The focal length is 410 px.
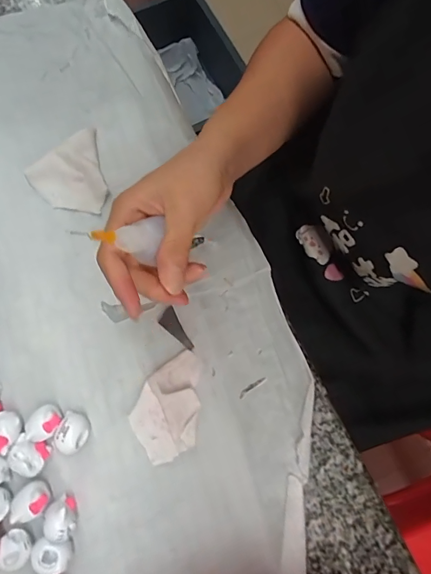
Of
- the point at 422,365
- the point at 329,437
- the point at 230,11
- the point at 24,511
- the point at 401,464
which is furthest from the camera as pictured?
the point at 230,11

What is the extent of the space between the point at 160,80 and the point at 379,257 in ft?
0.788

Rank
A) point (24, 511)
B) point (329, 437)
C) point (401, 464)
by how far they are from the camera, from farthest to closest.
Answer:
point (401, 464) > point (329, 437) > point (24, 511)

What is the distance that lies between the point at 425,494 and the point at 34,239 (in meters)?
0.639

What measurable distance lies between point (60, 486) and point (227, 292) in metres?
0.182

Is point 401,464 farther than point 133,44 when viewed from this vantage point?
Yes

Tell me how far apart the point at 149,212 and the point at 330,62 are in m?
0.218

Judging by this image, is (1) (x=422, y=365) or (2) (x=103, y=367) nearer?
(2) (x=103, y=367)

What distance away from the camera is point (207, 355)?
0.316 m

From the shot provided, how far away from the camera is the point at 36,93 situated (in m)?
0.332

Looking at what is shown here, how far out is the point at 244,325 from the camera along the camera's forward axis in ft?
1.059

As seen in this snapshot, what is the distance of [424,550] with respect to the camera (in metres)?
0.563

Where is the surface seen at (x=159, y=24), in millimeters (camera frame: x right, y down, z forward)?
(-143, -671, 946)

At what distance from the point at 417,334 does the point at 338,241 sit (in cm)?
11.0

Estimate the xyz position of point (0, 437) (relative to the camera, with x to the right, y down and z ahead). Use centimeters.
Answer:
(-14.7, 10.0, 28.2)

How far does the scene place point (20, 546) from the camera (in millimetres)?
277

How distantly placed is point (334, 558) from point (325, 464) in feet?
0.190

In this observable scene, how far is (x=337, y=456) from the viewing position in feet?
1.055

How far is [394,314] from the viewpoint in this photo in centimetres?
36.4

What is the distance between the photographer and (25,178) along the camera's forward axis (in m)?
0.320

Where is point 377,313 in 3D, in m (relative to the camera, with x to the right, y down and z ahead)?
(0.142, 0.020, 0.378)

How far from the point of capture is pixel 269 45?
1.114 ft
